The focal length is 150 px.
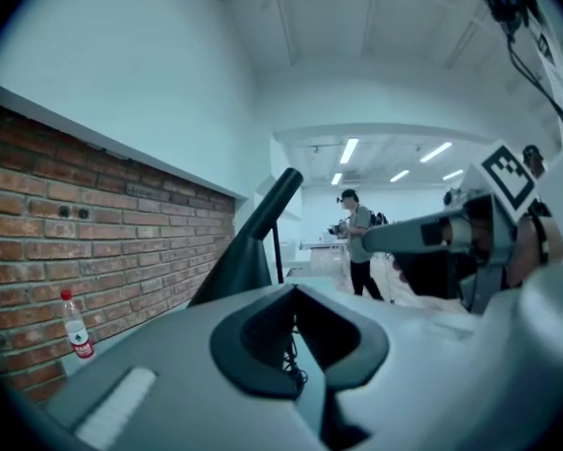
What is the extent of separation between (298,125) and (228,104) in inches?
28.07

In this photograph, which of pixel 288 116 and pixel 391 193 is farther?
pixel 391 193

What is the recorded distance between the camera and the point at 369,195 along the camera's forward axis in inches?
169.88

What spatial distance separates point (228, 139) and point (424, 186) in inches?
240.41

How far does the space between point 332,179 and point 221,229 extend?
4394 millimetres

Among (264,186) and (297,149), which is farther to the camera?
(297,149)

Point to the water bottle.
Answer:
(76, 329)

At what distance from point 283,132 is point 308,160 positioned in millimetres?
2615

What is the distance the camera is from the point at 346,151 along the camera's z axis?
9.850 ft

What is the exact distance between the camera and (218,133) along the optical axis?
814 millimetres

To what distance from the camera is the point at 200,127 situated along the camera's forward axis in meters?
0.66

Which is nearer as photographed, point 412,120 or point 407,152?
point 412,120

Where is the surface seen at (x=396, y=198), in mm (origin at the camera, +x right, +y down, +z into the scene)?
(3814, -852, 4100)

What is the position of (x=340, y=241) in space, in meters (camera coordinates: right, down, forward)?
(1.347, 0.389, 3.275)

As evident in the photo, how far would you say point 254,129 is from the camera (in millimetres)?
1264

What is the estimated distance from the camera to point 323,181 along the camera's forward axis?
15.424 ft

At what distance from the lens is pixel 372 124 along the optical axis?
1152mm

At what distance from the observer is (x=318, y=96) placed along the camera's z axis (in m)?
1.22
